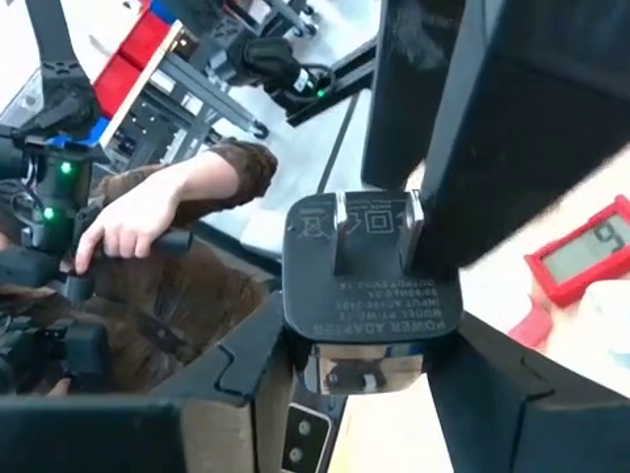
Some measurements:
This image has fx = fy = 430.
farther from viewpoint the surface at 225,63 vs the black rectangular power adapter located at 368,268 = The surface at 225,63.
the surface at 217,298 z-depth = 73 cm.
farthest of the surface at 171,268 and the surface at 410,263 = The surface at 171,268.
the black rectangular power adapter located at 368,268 to the surface at 334,176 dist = 226 cm.
